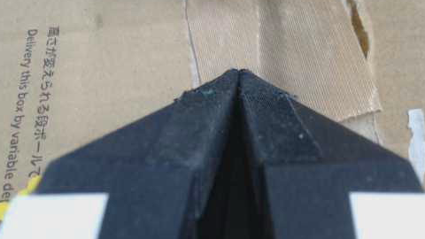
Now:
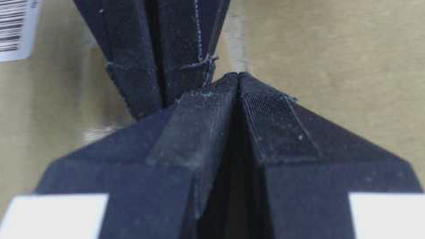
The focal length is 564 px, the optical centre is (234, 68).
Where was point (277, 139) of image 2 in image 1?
on the gripper
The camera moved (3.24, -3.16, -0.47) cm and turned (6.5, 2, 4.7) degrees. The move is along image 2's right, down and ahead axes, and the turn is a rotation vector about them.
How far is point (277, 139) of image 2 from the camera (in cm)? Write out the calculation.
Match in image 1: it moves with the camera, so can't triangulate
Estimated depth ≈ 9.0 cm
